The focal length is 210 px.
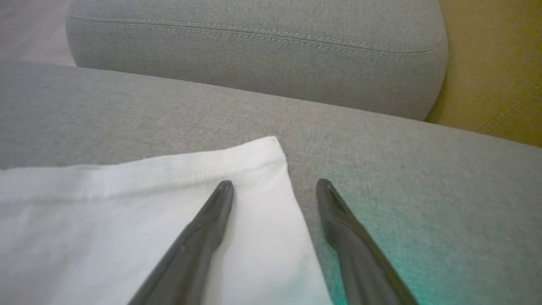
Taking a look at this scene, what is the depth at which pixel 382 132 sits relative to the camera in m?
0.139

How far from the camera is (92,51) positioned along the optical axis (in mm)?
287

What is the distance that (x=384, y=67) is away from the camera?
23.5cm

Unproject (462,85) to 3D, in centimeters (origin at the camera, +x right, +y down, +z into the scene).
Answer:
(24.6, -10.8, 26.0)

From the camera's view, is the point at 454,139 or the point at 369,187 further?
the point at 454,139

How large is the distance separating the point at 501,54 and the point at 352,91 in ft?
0.533

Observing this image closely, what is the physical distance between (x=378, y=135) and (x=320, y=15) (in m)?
0.179

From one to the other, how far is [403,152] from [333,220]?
7.7 cm

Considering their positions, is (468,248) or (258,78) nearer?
(468,248)

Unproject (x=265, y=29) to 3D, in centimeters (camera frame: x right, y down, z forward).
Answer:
(-0.7, -16.0, 23.6)

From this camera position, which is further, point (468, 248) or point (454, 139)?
point (454, 139)

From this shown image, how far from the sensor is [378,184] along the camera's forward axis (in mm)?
104

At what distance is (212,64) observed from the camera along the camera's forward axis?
0.263 meters

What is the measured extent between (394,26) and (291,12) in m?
0.116

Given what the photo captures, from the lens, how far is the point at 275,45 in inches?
9.43

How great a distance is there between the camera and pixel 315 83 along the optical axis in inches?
9.98

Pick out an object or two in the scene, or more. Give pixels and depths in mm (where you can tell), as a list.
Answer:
- white sleeve (127,203)
- rounded grey cushion (254,63): 253 mm

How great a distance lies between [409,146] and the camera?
130 millimetres
